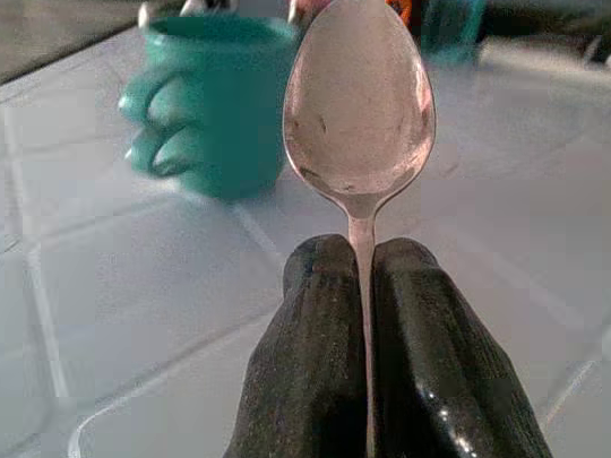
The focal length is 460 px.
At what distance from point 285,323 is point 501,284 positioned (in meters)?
0.20

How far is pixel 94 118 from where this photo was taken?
0.35m

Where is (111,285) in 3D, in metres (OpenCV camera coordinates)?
(-0.087, 0.025, 0.207)

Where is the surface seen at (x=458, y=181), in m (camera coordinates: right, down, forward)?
(0.106, -0.033, 0.316)

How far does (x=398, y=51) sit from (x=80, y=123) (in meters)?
0.29

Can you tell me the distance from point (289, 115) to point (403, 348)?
0.268 ft

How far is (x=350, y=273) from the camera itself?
0.264ft

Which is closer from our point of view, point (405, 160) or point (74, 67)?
point (405, 160)

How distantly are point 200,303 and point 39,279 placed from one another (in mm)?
74

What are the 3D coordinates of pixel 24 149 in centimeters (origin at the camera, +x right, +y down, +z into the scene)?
(-18.5, -5.2, 30.2)

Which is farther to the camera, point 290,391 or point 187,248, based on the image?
point 187,248

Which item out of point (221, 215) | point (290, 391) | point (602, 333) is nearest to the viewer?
point (290, 391)

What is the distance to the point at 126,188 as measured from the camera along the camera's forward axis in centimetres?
27.2

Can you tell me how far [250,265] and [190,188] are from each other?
61 mm

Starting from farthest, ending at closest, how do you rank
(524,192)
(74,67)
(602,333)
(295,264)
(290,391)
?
(74,67), (524,192), (602,333), (295,264), (290,391)

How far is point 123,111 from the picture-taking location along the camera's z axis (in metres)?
0.21

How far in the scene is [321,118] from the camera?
125mm

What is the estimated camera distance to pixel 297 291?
76mm

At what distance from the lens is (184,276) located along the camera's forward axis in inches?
8.48

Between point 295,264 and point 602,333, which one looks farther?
point 602,333

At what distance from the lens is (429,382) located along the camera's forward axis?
0.195ft

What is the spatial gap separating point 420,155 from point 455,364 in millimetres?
72

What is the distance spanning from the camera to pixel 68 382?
0.17 m
